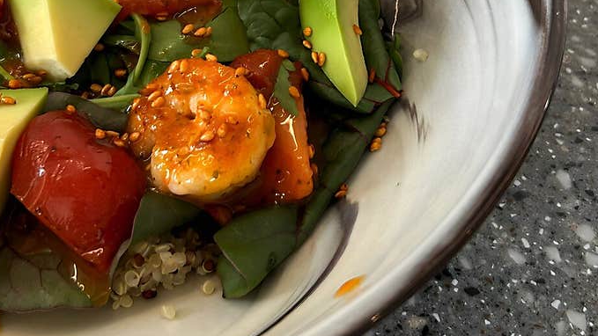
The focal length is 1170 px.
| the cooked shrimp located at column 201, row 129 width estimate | 3.6 centimetres. |
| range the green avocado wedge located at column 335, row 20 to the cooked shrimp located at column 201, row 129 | 5.3 centimetres. |
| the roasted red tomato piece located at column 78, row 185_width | 2.7 centimetres. |
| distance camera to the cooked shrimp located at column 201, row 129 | 28.4 centimetres. |
